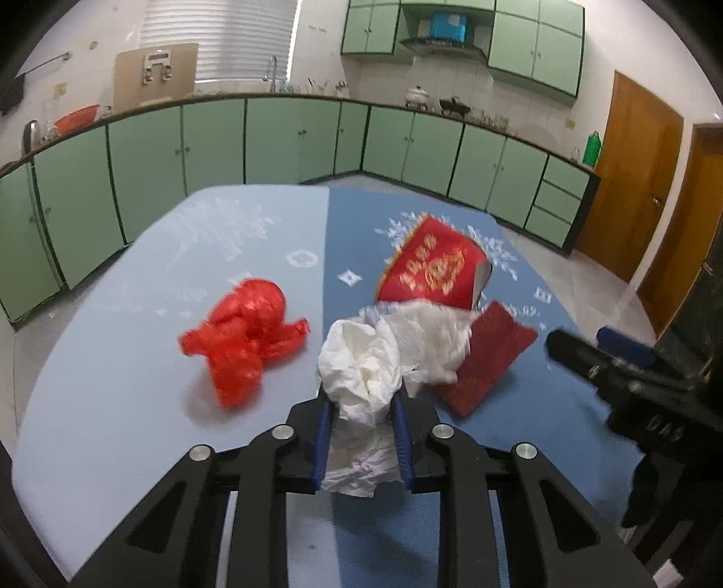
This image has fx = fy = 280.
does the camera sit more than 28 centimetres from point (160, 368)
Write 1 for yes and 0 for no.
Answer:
0
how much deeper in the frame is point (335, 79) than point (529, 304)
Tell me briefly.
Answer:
Estimated 182 centimetres.
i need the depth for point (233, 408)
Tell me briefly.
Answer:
About 15 centimetres from the camera.
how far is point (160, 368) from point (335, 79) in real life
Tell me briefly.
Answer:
Approximately 305 centimetres.
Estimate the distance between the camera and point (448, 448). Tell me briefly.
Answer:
Maybe 7 centimetres.
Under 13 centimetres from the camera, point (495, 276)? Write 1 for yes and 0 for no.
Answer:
0
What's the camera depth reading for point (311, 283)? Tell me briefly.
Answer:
About 25 centimetres from the camera.
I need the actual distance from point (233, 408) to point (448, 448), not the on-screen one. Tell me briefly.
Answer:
Estimated: 13 centimetres.
